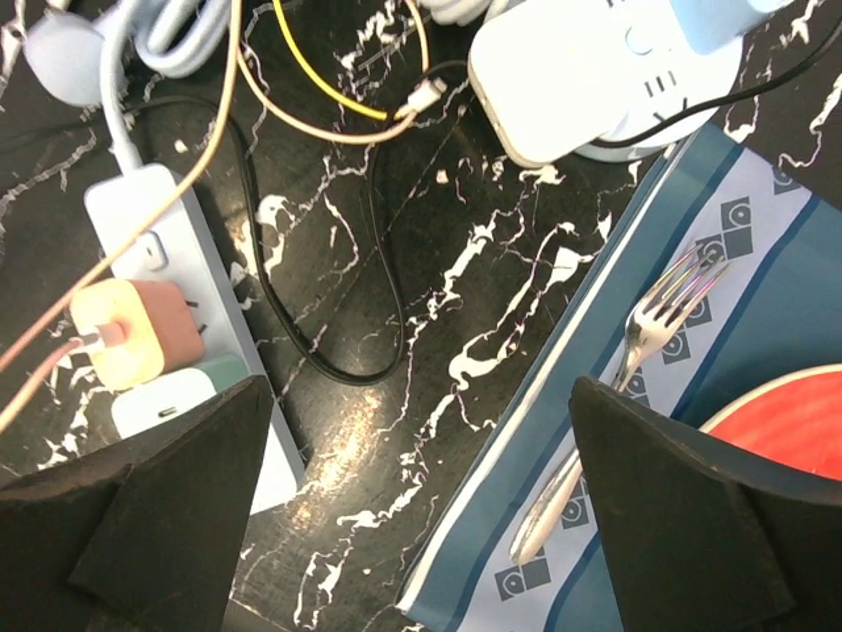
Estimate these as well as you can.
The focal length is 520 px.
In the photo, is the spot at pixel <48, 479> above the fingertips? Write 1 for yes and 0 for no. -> 0.
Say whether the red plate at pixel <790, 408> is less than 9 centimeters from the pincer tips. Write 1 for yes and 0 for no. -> 0
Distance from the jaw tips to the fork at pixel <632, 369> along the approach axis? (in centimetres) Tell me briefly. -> Still 7.7 centimeters.
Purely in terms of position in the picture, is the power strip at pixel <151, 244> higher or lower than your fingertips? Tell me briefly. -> In the picture, the power strip at pixel <151, 244> appears higher than the fingertips.
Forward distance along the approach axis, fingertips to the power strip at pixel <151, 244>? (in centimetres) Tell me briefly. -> About 10.1 centimeters along the axis.
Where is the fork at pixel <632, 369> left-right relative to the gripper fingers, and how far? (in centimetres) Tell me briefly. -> 11.3 centimeters right, roughly.
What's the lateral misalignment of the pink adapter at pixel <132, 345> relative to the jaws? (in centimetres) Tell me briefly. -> 11.4 centimeters left or so.
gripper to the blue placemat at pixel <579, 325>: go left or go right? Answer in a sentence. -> The answer is right.
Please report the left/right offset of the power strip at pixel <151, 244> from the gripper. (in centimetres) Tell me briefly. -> 12.6 centimeters left or so.
